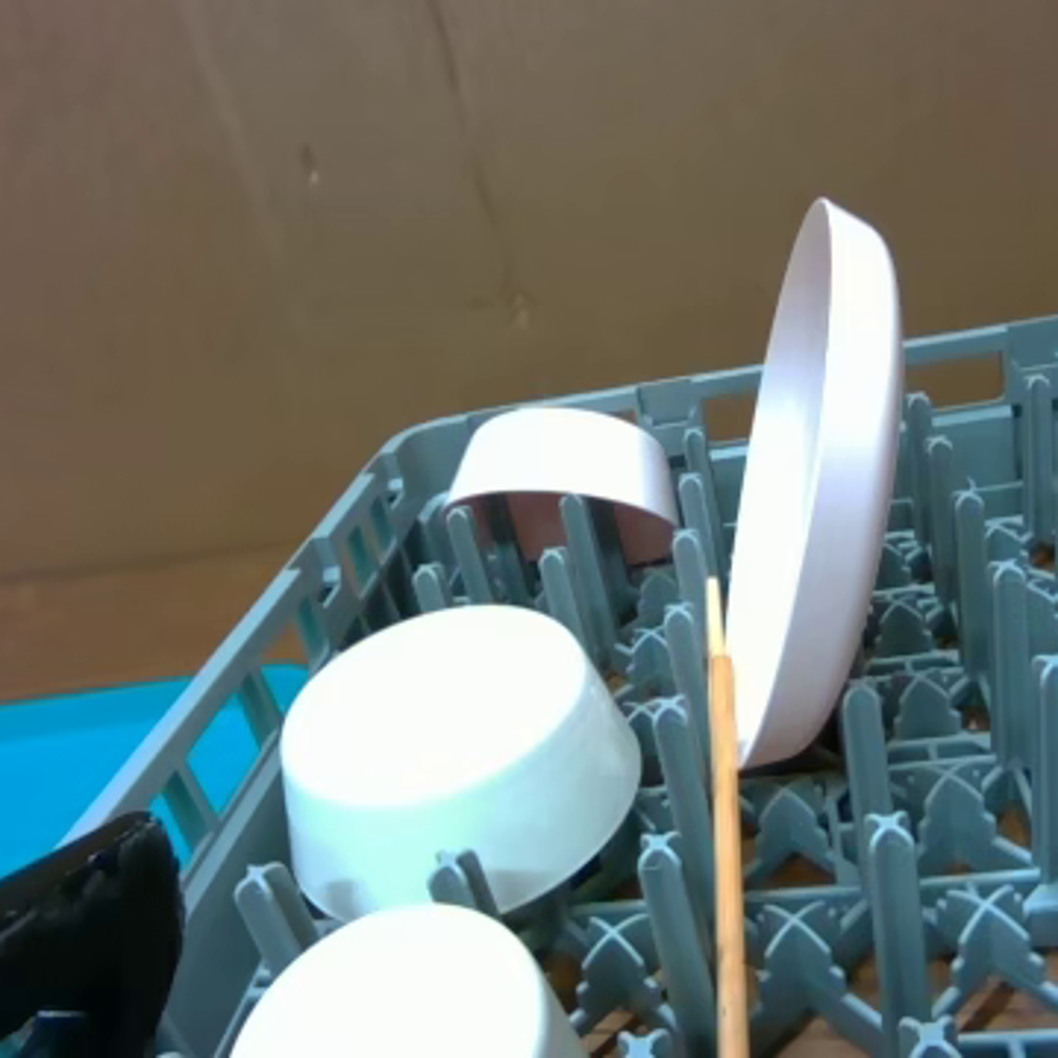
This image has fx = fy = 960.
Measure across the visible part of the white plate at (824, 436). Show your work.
Real span: about 15.4 cm
Edges: (776, 758), (857, 217)
Apparent span = sqrt((857 - 776)^2 + (758 - 217)^2) = 547 px
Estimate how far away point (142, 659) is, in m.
0.579
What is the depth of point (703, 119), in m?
0.537
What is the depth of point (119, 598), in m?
0.673
